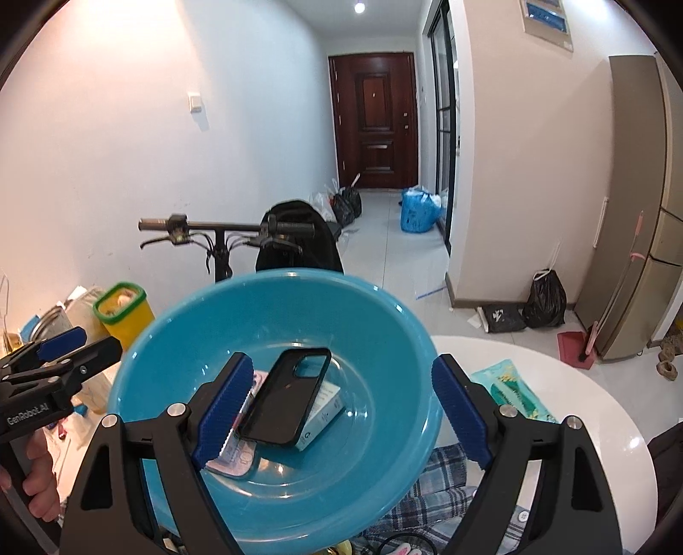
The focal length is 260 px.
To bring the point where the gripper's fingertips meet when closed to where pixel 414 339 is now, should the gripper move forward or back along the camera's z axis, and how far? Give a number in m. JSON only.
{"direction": "forward", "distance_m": 0.109}

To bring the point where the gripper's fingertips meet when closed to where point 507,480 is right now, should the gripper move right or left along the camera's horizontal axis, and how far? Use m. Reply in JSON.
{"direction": "right", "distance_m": 0.040}

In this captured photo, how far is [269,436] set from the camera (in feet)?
0.710

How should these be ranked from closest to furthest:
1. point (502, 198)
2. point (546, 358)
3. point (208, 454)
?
1. point (208, 454)
2. point (546, 358)
3. point (502, 198)

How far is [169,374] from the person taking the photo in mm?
268

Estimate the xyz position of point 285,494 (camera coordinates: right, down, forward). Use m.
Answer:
(-0.053, 0.203, 0.191)

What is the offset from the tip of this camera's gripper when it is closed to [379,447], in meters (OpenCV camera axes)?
(0.035, 0.110, 0.075)

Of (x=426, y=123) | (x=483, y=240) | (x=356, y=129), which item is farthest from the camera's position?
(x=356, y=129)

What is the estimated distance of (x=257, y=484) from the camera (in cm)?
20.0

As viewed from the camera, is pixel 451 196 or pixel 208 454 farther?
pixel 451 196

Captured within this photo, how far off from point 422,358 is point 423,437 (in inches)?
2.98

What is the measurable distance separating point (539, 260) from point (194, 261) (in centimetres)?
181.2

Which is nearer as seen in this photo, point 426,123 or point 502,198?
point 502,198

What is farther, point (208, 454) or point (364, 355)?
point (364, 355)

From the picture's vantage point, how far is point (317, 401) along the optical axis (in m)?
0.258

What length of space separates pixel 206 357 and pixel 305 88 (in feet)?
8.911

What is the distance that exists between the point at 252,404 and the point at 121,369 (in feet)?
0.540

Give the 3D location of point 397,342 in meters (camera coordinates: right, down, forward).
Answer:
(0.057, 0.057, 0.256)

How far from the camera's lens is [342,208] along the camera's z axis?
8.428ft

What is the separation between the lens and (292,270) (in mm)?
368

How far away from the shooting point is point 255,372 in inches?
12.37

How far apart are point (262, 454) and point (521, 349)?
37.1 centimetres

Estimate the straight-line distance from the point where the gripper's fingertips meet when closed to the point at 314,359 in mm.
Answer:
202

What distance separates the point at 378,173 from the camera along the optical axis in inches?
140.49

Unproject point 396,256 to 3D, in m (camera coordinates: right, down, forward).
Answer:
(0.451, -0.229, 2.064)

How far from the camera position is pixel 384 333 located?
0.276 m

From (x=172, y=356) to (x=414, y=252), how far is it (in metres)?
2.026
